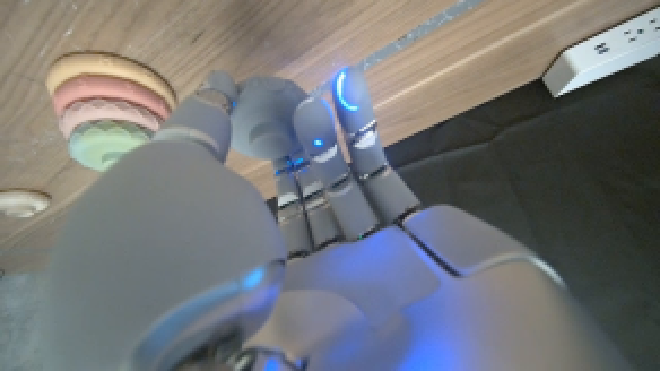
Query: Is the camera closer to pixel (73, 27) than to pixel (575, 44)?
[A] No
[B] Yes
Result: B
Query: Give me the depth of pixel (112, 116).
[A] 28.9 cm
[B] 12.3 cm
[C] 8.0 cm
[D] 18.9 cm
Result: D
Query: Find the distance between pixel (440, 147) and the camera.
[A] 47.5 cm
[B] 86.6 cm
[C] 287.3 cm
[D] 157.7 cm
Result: A
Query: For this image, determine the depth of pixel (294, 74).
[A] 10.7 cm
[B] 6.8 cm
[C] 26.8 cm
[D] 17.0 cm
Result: C
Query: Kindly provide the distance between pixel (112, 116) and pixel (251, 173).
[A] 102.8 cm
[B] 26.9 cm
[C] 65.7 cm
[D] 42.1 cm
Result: B
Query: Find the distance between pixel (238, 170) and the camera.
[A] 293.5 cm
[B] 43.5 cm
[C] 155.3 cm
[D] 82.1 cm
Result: B
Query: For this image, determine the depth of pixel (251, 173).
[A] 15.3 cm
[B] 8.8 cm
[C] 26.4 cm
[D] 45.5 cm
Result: D
